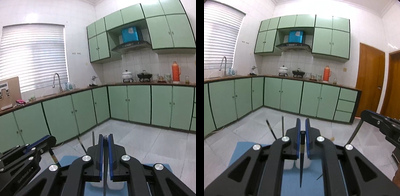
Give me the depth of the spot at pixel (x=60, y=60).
approximately 6.8ft
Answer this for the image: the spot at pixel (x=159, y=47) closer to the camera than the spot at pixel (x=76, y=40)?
yes
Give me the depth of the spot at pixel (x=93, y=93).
approximately 6.6ft
